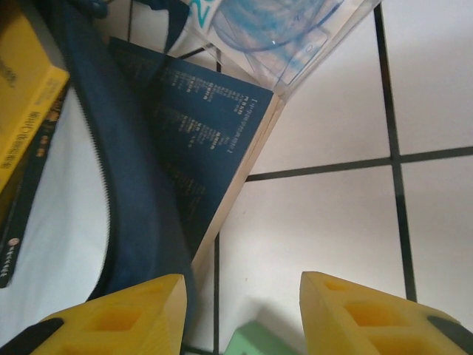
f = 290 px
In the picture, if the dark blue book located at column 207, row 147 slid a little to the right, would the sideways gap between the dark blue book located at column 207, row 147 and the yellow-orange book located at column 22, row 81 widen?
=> yes
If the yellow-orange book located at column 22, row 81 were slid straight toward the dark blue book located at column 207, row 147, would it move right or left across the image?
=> right
